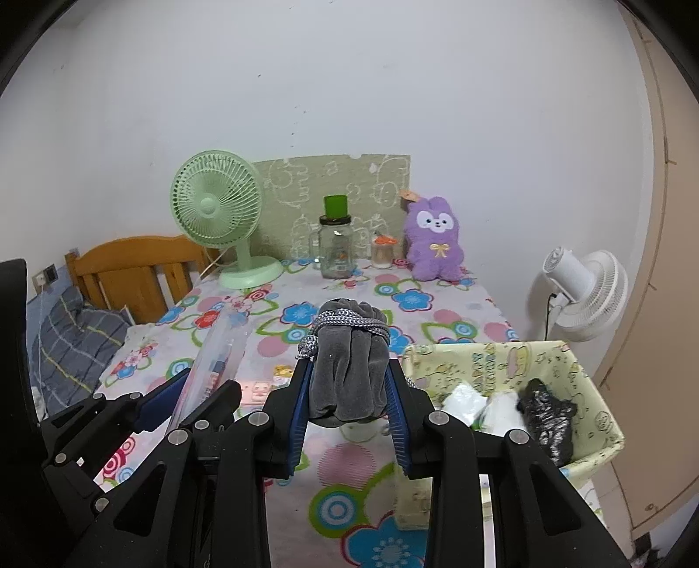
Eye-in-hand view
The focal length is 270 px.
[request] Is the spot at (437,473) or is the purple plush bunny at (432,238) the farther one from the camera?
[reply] the purple plush bunny at (432,238)
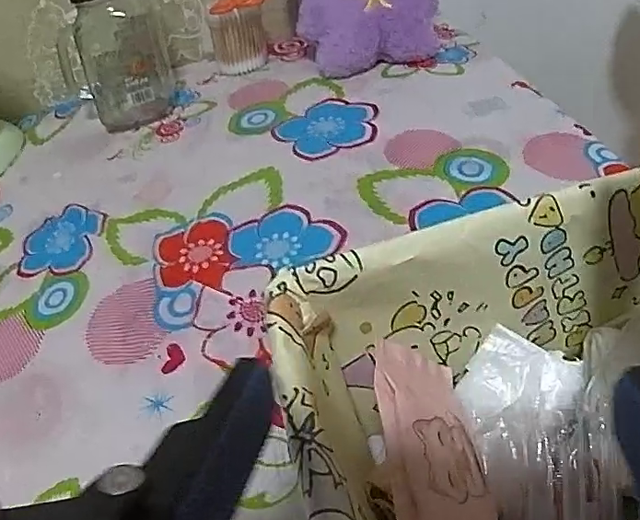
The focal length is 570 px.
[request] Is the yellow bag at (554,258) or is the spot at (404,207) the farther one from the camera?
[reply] the spot at (404,207)
